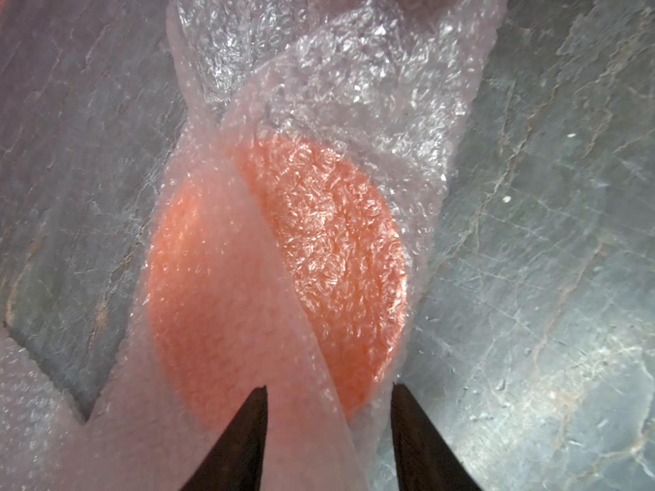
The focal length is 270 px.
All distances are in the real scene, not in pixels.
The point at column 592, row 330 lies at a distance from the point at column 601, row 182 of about 6.1 centimetres.
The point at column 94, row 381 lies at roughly 20.3 centimetres from the camera.
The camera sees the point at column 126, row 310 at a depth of 20.0 centimetres.
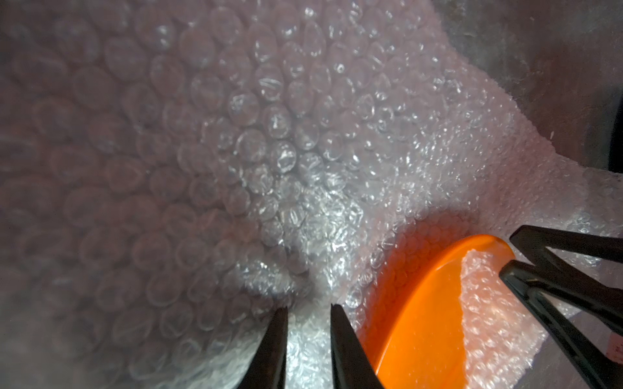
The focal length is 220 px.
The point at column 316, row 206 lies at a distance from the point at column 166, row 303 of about 6.5 centimetres.
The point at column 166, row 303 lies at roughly 7.7 centimetres from the camera.
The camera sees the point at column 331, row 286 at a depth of 10.7 centimetres.
